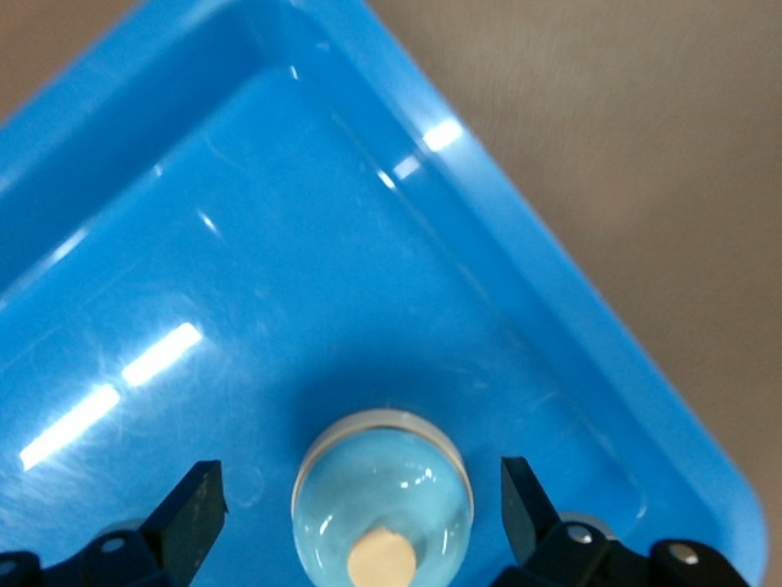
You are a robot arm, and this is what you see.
sideways and up-down TCP shift to the blue bell at column 383, row 513 (centimeters; count right and down as positive): 0.7, 0.1
depth reading for the blue bell at column 383, row 513 (centimeters): 13.8
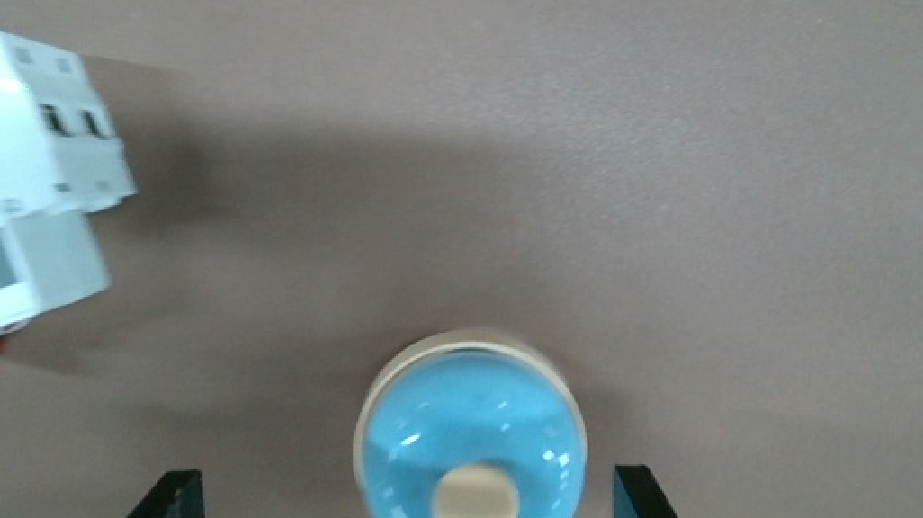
sideways and up-down TCP shift to the blue bell at column 470, row 455 (centimeters; count right and down as positive): 1.5, -0.4
depth reading for the blue bell at column 470, row 455 (centimeters): 16.8
